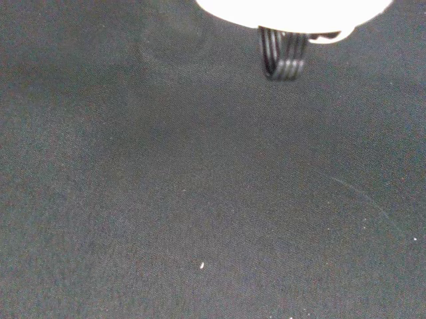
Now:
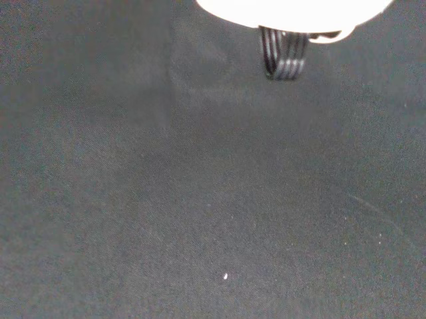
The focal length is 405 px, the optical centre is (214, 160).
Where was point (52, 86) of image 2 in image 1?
[10, 62]
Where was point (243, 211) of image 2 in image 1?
[220, 196]
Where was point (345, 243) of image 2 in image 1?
[328, 228]
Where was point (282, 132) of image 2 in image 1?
[261, 112]
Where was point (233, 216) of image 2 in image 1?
[209, 202]
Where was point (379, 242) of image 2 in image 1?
[364, 227]
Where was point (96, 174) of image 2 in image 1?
[60, 158]
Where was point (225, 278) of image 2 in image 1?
[201, 267]
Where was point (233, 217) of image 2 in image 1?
[210, 203]
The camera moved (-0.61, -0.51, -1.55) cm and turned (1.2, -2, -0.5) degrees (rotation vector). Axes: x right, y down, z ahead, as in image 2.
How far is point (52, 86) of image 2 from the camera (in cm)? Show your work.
Same point in image 1: (10, 62)
Lens distortion: small
With the camera's turn undone = (10, 62) rotated by (-1.2, 2, 0.5) degrees = (29, 71)
Shift in x = 29 − 52 = -23 px
Pixels from centre = 29 − 214 = -185 px
Depth = (focal length × move right − pixels from centre × move ahead) / shift = (405 × (-0.61) − (-185) × (-1.55)) / (-23) = (-247.05 − 286.75) / (-23) = -533.8 / (-23) = 23.2 cm
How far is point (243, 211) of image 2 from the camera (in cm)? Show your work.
Same point in image 1: (220, 196)
Lens distortion: small
With the camera's turn undone = (220, 196) rotated by (-1.2, 2, 0.5) degrees = (234, 205)
Shift in x = 234 − 243 = -9 px, too small to triangulate
Depth ≈ 23.5 cm
